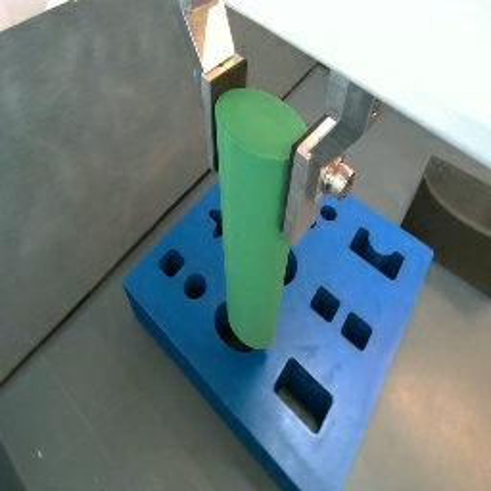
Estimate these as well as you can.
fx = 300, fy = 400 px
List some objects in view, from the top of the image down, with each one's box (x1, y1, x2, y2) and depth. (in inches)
1. dark gray curved block: [403, 157, 491, 295], 13.0 in
2. blue block with holes: [125, 186, 432, 489], 11.2 in

